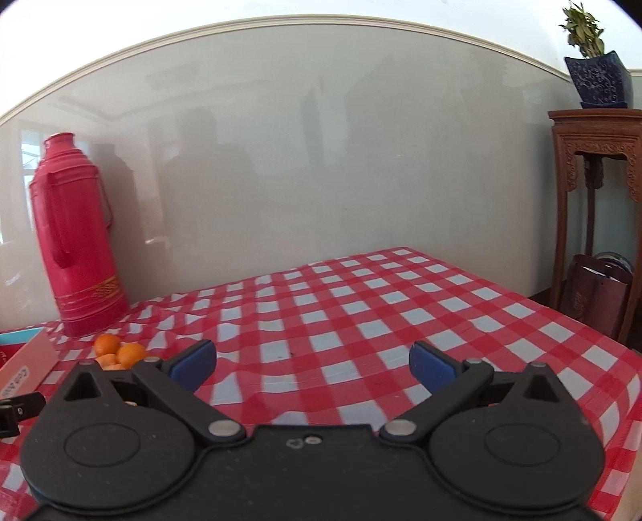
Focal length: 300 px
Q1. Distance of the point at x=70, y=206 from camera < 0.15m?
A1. No.

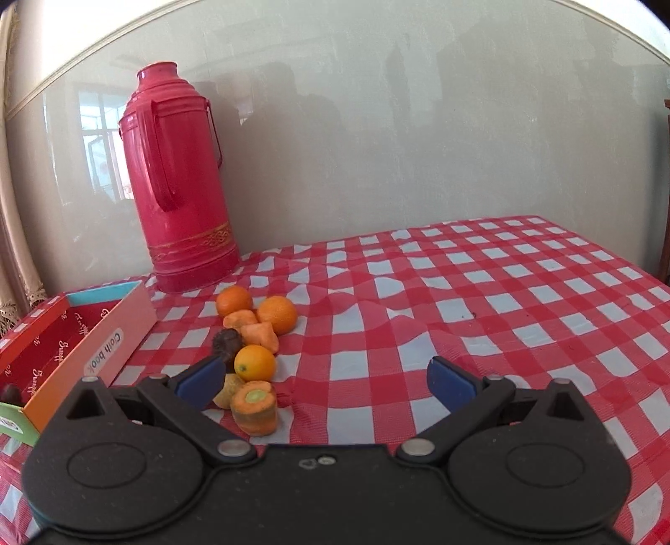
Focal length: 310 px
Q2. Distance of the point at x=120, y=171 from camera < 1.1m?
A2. Yes.

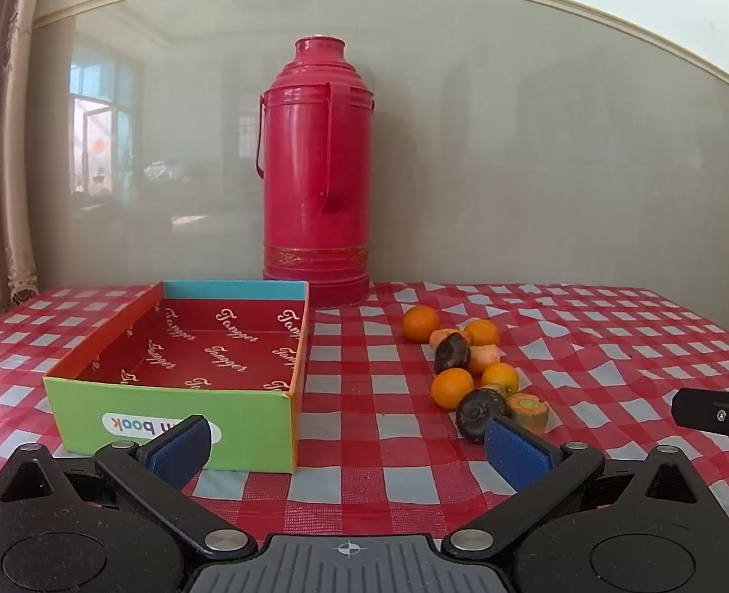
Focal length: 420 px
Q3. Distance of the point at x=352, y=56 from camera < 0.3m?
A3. No.

